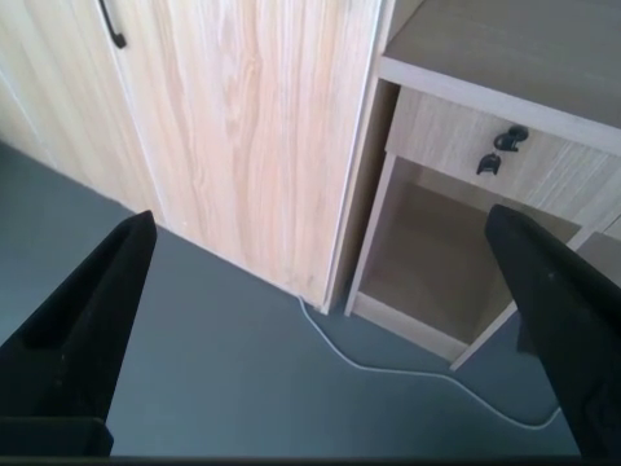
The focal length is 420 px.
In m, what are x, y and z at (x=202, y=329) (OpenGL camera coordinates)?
(-0.266, -0.237, -1.018)

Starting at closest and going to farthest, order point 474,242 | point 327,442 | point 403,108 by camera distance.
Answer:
1. point 403,108
2. point 327,442
3. point 474,242

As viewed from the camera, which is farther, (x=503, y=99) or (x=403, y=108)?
(x=403, y=108)

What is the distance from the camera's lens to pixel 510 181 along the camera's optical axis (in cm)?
55.4

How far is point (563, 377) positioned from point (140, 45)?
2.303ft

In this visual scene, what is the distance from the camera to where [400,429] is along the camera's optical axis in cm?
92.7

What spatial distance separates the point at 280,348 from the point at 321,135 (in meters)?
0.582

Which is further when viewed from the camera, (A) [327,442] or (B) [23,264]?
(B) [23,264]

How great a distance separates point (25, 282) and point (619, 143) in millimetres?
1286

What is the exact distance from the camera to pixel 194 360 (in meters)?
0.972

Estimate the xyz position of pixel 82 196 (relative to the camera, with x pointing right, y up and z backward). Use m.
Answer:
(-0.720, 0.116, -1.285)

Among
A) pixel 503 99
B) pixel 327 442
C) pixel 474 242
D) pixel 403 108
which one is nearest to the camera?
pixel 503 99

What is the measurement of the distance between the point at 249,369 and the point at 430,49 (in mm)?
759

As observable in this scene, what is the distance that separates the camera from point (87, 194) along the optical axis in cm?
128.7

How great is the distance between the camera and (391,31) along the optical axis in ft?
1.616

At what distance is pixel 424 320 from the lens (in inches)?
36.91

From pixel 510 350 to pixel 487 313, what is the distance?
0.785 feet

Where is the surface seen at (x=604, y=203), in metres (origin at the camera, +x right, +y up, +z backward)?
(0.344, 0.034, -0.522)

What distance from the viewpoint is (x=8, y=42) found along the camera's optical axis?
0.793 metres

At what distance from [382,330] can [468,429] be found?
0.909 ft

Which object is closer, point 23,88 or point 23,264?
point 23,88

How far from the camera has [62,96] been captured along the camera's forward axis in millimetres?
843

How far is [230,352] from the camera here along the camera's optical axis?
38.98 inches
